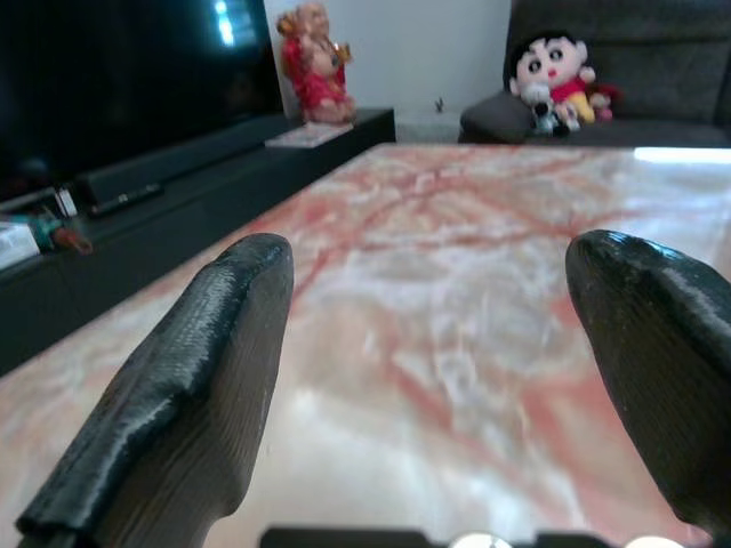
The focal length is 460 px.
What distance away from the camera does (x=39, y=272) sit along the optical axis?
905mm

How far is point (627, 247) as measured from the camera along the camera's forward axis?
0.084 meters

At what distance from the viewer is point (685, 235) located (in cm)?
40.1

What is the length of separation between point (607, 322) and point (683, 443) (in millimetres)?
23

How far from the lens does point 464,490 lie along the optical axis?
0.691ft

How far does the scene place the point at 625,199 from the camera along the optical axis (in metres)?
0.483

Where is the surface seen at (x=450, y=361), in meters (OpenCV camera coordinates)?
(0.054, 0.058, 0.288)

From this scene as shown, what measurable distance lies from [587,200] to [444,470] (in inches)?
14.72

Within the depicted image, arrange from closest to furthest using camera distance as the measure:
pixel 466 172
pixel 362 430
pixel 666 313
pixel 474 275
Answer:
pixel 666 313 < pixel 362 430 < pixel 474 275 < pixel 466 172

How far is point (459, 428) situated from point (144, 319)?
270mm

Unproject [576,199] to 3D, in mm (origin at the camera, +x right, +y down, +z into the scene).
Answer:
(228, -73, 496)

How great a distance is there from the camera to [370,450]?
236mm

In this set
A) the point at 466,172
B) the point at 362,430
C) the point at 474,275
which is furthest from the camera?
the point at 466,172

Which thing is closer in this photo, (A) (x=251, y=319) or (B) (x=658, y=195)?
(A) (x=251, y=319)

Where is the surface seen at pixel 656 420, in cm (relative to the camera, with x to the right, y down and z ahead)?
(4.6, 2.4, 7.3)

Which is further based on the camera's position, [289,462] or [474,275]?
[474,275]

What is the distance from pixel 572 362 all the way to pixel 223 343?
10.28 inches

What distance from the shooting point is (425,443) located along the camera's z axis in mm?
236

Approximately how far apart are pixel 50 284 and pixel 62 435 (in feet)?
2.619

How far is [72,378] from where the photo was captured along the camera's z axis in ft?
1.039

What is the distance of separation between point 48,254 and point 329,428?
926 millimetres

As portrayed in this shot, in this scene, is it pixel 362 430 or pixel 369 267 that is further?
pixel 369 267

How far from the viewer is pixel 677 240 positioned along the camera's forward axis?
394mm
